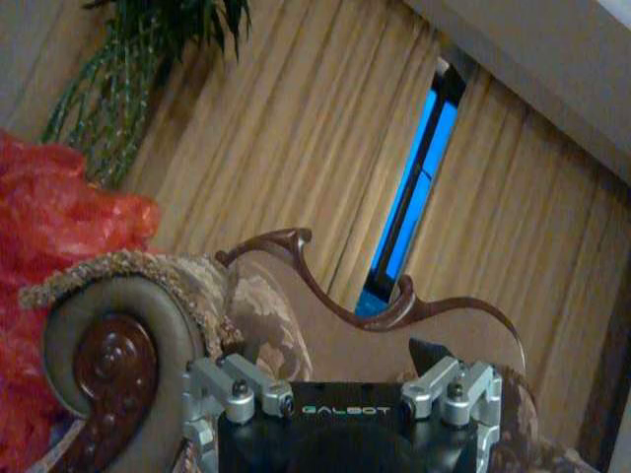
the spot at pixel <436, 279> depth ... 2.3 m
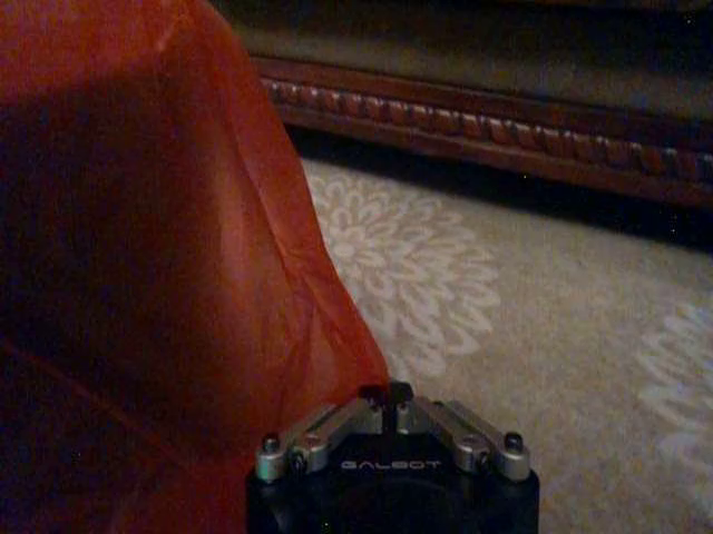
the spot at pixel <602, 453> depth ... 0.3 m
